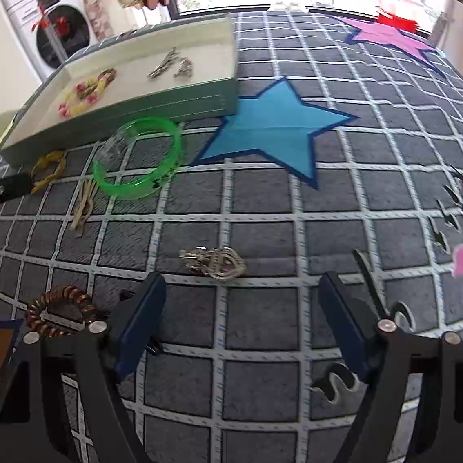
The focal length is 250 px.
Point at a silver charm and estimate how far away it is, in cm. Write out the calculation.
Location: (213, 260)
Edges: (185, 265), (245, 264)
Size in the image = sqrt((245 - 185)^2 + (265 - 264)^2) = 60 px
Actual size: about 3.4 cm
Depth = focal length * actual size / size in the image = 250 * 3.4 / 60 = 14.2 cm
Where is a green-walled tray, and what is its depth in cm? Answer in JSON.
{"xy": [150, 103], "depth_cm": 17.7}
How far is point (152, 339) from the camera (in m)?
0.116
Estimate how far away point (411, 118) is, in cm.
18.2
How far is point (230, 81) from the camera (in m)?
0.169
